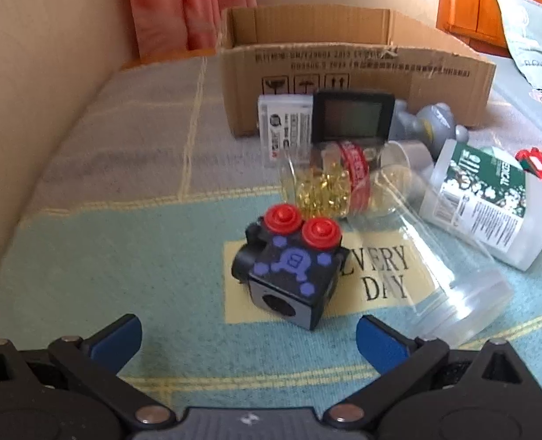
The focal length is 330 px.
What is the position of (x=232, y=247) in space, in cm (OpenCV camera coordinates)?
(-2.2, 1.6, 18.9)

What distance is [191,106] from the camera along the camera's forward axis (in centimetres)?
31.2

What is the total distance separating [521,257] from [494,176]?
0.169 ft

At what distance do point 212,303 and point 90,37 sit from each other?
41.9 centimetres

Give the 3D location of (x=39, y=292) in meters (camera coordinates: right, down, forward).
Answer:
(-0.145, 0.044, 0.166)

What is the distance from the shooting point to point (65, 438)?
4.2 centimetres

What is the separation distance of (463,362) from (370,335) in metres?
0.047

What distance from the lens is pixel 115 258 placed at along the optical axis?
0.184 meters

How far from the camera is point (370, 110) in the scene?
0.629 ft

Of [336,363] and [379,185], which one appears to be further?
[379,185]

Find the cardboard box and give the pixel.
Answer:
(355, 72)

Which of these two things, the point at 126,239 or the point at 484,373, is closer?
the point at 484,373

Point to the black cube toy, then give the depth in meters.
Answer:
(289, 270), 0.145 meters

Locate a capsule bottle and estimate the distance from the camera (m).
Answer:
[337, 182], 0.172 m

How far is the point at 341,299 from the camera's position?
16.4 centimetres

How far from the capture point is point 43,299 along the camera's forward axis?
16.3 cm

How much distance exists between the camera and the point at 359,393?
0.216 ft

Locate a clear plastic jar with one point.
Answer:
(457,296)

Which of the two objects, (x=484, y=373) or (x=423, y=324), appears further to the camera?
(x=423, y=324)

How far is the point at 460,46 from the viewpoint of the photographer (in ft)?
0.894

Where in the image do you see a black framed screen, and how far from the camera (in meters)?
(353, 118), 0.196 meters

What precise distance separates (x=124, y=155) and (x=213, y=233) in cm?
12.3

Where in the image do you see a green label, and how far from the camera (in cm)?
(483, 204), 15.9 cm
